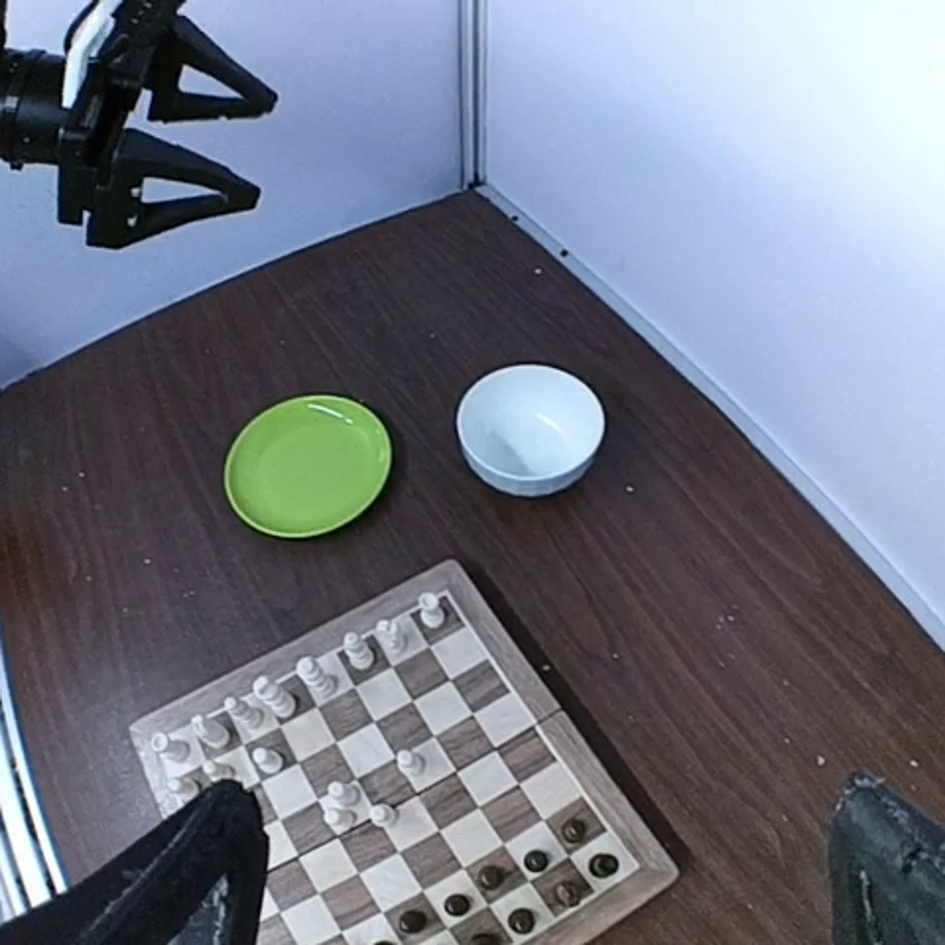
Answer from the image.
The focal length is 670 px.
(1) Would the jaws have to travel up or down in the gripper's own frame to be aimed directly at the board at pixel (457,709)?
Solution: down
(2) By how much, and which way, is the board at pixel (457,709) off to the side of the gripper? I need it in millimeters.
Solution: left by 55 mm
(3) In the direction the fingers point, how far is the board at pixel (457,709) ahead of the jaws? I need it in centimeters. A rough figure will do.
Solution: 27 cm
